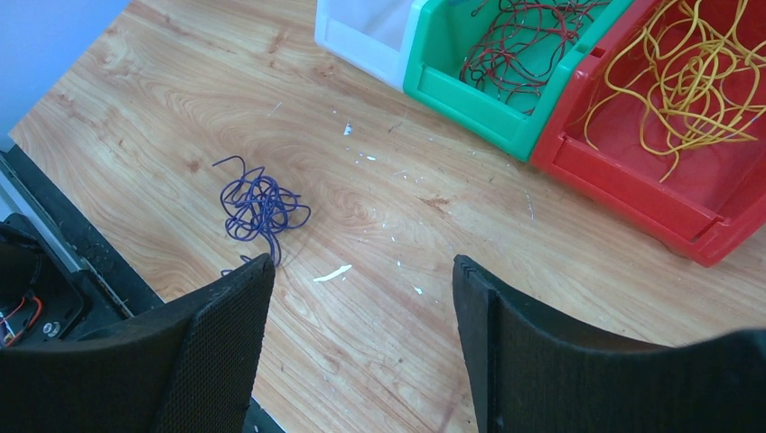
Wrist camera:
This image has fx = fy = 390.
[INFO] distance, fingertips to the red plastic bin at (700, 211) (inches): 7.7
